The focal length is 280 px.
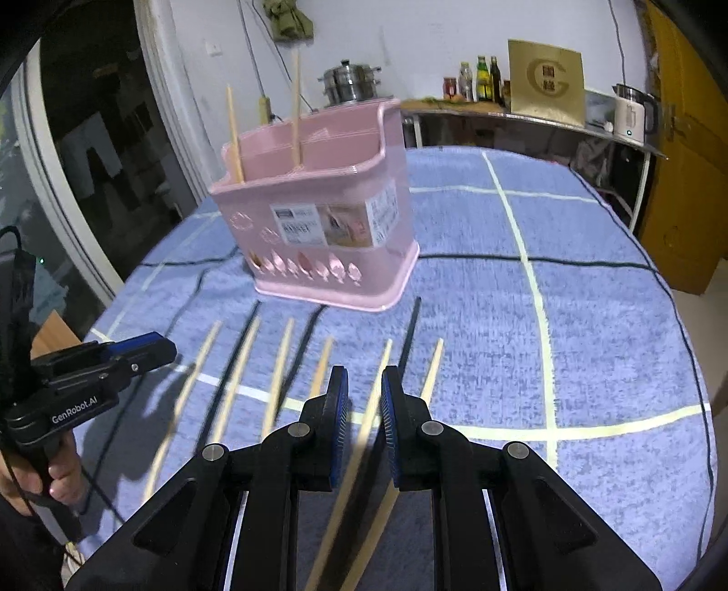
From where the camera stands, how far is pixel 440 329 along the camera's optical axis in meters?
0.19

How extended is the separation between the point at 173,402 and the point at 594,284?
368mm

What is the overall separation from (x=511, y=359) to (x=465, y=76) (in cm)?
145.4

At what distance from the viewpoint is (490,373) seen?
155 mm

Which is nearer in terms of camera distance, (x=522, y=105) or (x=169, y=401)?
(x=169, y=401)

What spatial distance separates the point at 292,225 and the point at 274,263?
0.05 m

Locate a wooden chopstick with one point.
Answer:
(378, 391)

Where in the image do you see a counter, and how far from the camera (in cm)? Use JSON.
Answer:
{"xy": [523, 118], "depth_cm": 70.7}

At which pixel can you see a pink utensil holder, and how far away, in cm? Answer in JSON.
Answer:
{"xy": [319, 218], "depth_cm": 17.1}

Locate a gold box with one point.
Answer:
[546,82]

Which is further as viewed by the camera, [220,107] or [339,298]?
[220,107]

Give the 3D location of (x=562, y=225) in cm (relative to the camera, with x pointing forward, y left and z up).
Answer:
(24.4, -22.2, 8.9)

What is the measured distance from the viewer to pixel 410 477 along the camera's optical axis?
6.5cm

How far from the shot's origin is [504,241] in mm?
240

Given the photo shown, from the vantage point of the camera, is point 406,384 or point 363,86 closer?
point 406,384

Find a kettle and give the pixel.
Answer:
[633, 116]

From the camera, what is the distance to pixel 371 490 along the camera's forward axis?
0.12 metres

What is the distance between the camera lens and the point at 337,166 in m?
0.18

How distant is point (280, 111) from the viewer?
116.1cm

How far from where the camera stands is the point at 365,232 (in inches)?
6.65

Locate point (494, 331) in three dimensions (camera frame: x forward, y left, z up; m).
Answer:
(0.174, -0.089, -0.018)

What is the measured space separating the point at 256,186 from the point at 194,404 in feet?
0.55
